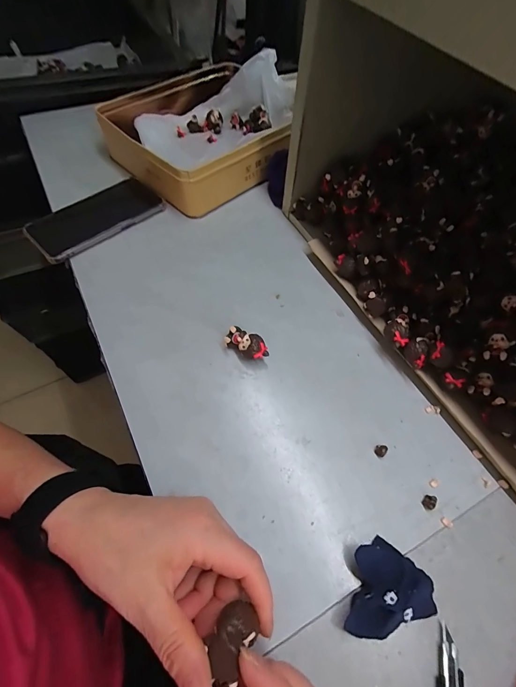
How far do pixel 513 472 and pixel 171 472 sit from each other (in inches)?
11.33

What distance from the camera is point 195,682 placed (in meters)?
0.142

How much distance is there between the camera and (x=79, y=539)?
184mm

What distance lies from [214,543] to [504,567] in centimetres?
22.8

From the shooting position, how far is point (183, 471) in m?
0.263

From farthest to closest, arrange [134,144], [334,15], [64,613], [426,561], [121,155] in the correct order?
[121,155], [134,144], [334,15], [64,613], [426,561]

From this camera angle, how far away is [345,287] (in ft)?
1.214

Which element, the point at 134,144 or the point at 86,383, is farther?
the point at 86,383

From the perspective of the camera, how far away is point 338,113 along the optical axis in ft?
1.289

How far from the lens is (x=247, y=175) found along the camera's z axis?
17.68 inches

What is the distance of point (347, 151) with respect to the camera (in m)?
0.442

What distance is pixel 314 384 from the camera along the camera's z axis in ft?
1.044

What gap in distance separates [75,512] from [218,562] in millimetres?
95

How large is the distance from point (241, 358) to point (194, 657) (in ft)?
0.735

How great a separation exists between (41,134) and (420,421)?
2.192ft

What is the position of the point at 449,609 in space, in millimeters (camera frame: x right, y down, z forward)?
(139, 194, 221)

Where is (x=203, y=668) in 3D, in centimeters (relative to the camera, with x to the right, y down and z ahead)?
(-2.6, 15.9, 14.6)

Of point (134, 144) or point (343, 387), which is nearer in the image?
point (343, 387)

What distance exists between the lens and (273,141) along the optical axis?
446 mm

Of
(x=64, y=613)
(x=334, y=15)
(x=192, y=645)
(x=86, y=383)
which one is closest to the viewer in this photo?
(x=192, y=645)

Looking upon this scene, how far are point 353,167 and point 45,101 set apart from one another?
491 mm

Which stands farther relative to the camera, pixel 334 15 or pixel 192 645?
pixel 334 15

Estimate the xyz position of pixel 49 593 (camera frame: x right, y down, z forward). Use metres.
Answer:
(-0.171, 0.207, 0.253)
